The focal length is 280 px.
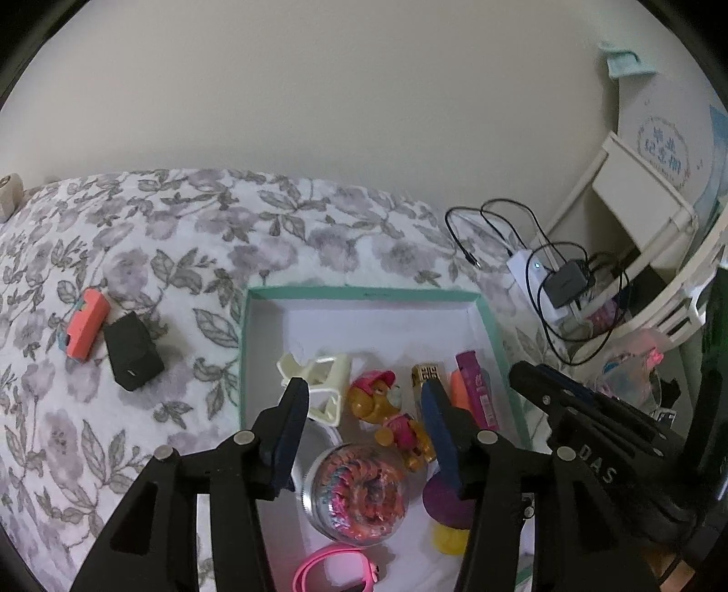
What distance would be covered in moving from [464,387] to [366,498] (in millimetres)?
127

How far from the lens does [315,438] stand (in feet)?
0.605

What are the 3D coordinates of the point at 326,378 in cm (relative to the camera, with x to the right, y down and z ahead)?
(-2.4, 4.3, 18.0)

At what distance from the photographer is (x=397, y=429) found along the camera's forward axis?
0.173 m

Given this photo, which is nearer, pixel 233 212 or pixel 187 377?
pixel 187 377

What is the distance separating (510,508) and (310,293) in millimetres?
215

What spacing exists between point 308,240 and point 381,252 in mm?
82

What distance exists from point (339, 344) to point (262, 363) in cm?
6.8

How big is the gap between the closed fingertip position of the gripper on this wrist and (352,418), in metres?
0.069

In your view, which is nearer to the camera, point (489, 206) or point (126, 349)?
point (126, 349)

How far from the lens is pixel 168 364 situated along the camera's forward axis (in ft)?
0.621

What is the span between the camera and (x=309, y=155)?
0.363 m

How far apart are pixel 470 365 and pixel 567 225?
48.5 centimetres

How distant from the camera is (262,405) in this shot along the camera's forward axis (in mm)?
195

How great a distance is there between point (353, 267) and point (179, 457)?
252 millimetres

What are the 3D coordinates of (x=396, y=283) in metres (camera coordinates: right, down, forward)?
(0.036, -0.032, 0.300)

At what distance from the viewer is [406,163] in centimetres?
38.1

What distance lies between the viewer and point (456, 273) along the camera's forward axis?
33.1cm

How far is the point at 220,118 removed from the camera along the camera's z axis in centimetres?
29.3

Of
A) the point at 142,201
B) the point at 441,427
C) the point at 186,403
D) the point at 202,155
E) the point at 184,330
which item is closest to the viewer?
the point at 441,427

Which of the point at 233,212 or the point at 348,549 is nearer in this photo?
the point at 348,549

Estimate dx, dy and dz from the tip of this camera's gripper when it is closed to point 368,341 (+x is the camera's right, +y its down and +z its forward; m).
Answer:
(0.005, -0.010, 0.118)

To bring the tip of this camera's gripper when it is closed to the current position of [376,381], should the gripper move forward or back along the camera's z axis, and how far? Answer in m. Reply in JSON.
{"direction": "forward", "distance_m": 0.064}

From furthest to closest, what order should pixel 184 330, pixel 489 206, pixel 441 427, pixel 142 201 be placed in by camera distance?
pixel 489 206, pixel 142 201, pixel 184 330, pixel 441 427

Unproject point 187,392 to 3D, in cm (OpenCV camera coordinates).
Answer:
(-13.9, 6.3, 18.4)

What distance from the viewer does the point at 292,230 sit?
296 millimetres

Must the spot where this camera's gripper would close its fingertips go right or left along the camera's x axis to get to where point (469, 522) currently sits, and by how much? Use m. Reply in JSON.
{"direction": "right", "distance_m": 0.070}
